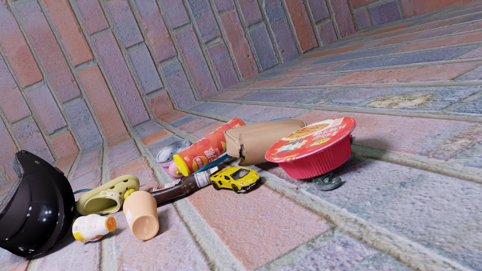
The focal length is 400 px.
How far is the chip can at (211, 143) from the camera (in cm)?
110.5
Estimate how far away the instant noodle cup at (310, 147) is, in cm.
81.6
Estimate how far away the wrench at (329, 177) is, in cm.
83.9
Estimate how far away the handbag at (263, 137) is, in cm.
97.7
